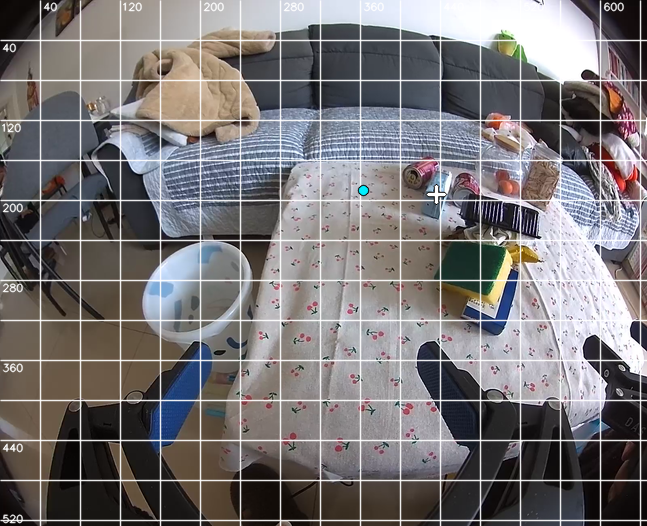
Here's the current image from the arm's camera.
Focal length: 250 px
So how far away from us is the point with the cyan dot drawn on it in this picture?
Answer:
45.5 cm
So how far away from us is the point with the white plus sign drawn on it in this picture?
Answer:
35.4 cm
